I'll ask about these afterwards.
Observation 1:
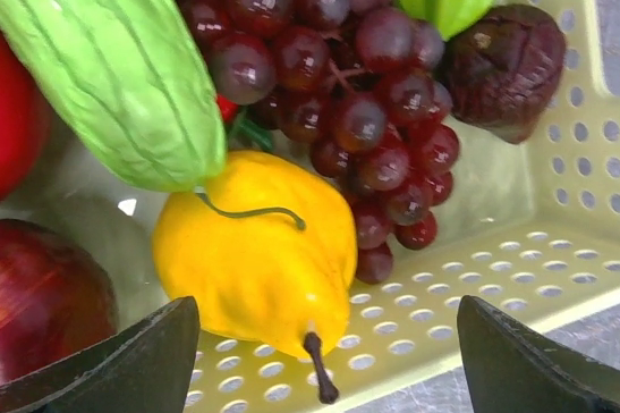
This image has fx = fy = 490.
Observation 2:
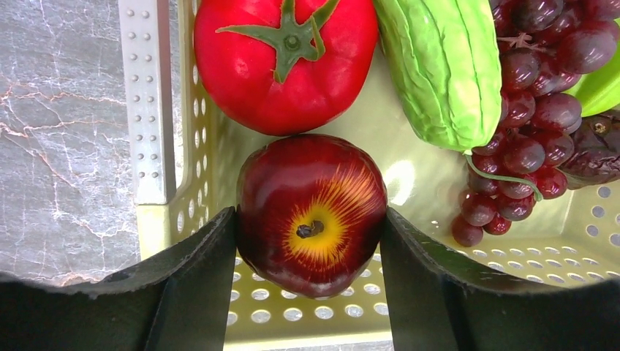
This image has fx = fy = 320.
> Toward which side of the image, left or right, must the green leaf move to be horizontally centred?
left
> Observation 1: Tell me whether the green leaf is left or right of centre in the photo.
right
